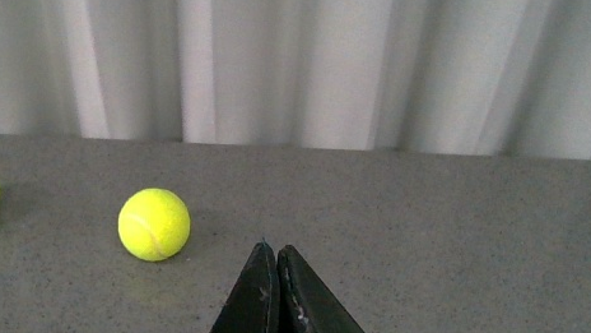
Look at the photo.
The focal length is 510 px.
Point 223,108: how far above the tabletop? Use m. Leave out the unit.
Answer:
0.057
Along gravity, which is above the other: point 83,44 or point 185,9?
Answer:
point 185,9
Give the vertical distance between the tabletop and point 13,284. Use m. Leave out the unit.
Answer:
0.000
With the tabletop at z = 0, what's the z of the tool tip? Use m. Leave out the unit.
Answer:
0.281
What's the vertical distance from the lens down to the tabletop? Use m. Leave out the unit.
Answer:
0.351
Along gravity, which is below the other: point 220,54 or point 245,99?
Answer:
point 245,99
